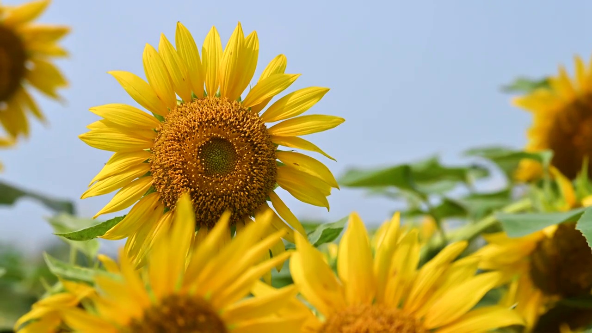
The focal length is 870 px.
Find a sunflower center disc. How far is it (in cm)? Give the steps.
Location: (214, 158)
Edges: (162, 123), (268, 194)
Apparent size = √((268 − 162)² + (194 − 123)²) = 128 px
True size ≈ 10.4 cm
Distance from the camera = focal length × true size / apparent size = 870 × 10.4 / 128 = 70.7 cm
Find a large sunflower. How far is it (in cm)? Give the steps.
Location: (207, 138)
Edges: (83, 140), (342, 120)
Apparent size = √((342 − 83)² + (140 − 120)²) = 260 px
True size ≈ 21.1 cm
Distance from the camera = focal length × true size / apparent size = 870 × 21.1 / 260 = 70.6 cm
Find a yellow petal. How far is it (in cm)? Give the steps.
Location: (355, 263)
Edges: (352, 212), (359, 303)
Apparent size = √((359 − 352)² + (303 − 212)²) = 91 px
True size ≈ 6.8 cm
Distance from the camera = focal length × true size / apparent size = 870 × 6.8 / 91 = 65.0 cm
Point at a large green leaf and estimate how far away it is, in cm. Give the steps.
Location: (534, 221)
Edges: (502, 225), (583, 212)
Apparent size = √((583 − 502)² + (225 − 212)²) = 82 px
True size ≈ 7.3 cm
Distance from the camera = focal length × true size / apparent size = 870 × 7.3 / 82 = 77.5 cm
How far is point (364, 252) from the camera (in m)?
0.653
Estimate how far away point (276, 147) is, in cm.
72.8
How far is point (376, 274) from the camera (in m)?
0.655
